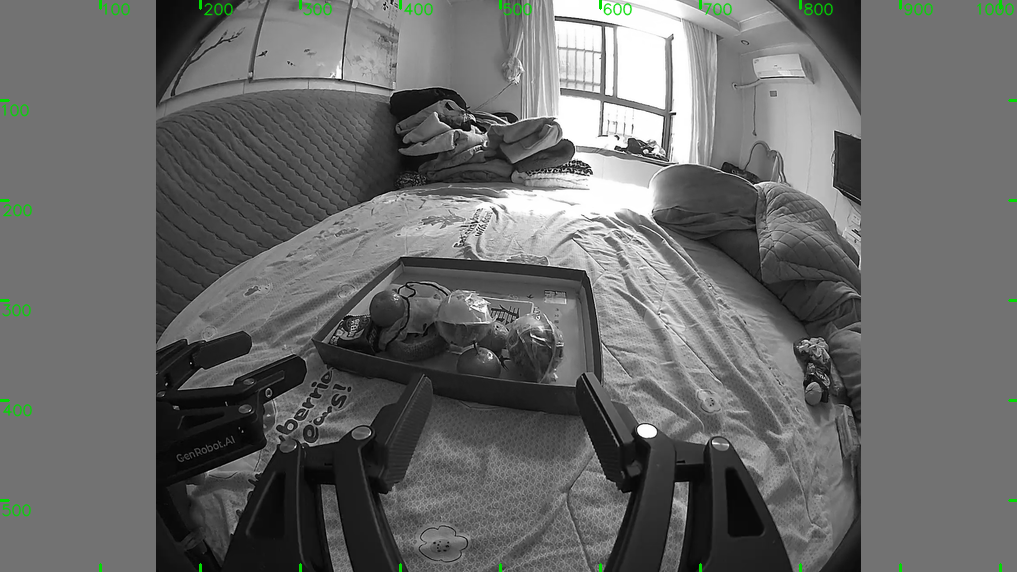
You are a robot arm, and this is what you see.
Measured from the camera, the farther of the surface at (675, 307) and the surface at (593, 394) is the surface at (675, 307).
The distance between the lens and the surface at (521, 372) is 0.231 m.
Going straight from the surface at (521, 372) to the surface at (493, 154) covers 1.285 m.
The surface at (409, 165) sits 1.250 m from the camera.
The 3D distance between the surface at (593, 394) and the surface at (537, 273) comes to 0.314 m.
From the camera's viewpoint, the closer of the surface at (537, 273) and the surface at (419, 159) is the surface at (537, 273).
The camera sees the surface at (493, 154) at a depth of 1.207 m.
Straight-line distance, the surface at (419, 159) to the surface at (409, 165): 0.073 m.
